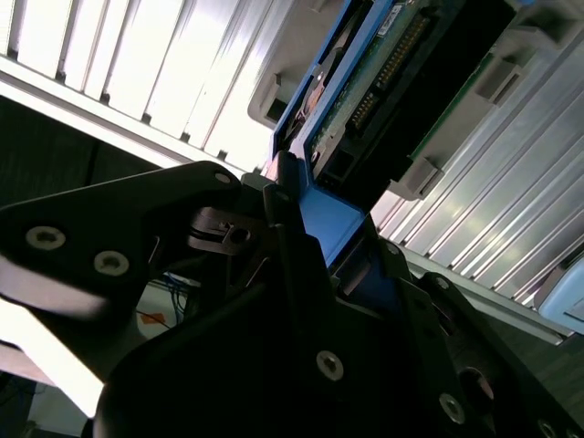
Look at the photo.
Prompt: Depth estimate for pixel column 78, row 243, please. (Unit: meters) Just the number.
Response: 0.071

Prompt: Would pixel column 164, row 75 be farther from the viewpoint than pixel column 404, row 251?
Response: No.

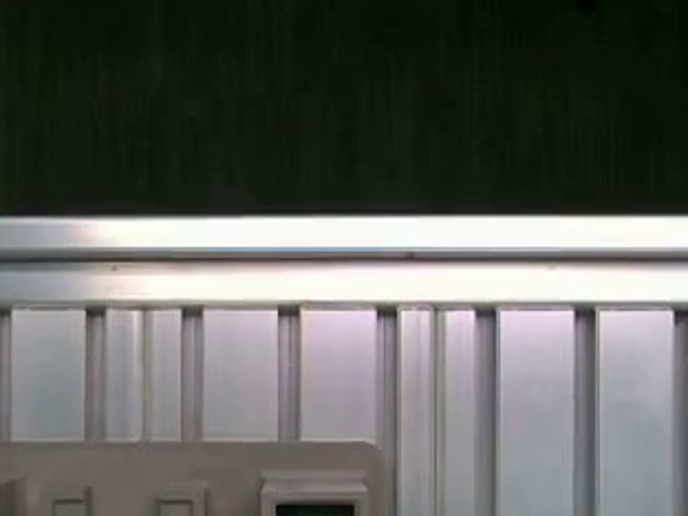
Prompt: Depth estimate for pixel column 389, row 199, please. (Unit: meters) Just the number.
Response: 1.213

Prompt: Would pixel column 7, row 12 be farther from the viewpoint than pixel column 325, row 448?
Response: Yes.

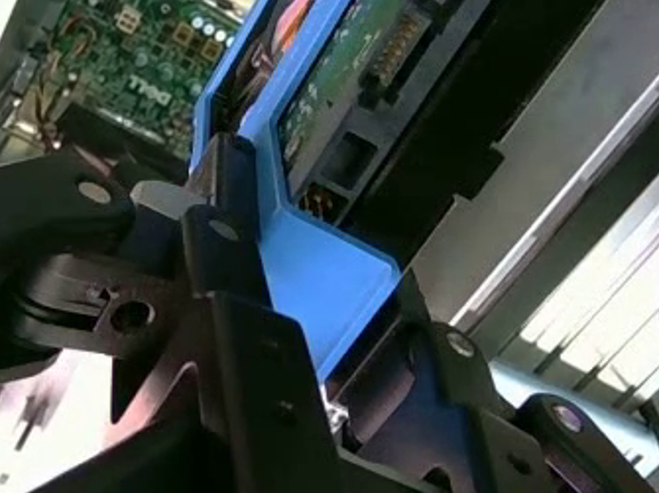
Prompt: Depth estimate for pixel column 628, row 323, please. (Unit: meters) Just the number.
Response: 0.600

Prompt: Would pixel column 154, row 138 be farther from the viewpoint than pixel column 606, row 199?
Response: Yes.

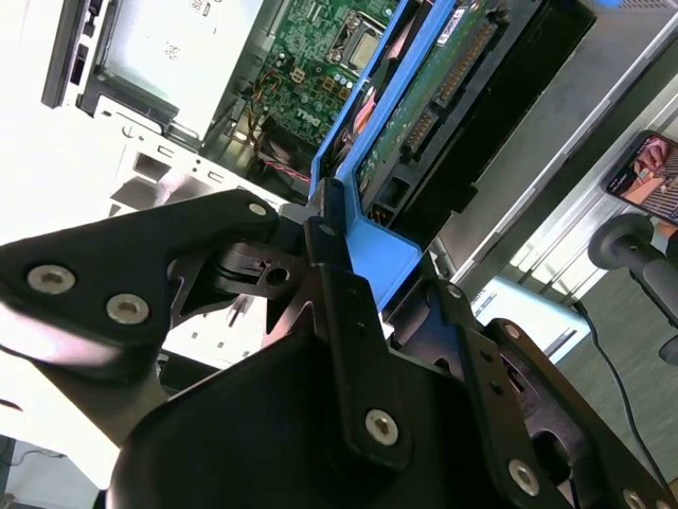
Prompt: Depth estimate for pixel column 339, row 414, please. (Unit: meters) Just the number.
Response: 0.065

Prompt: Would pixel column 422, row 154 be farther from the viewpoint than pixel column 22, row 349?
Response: Yes.

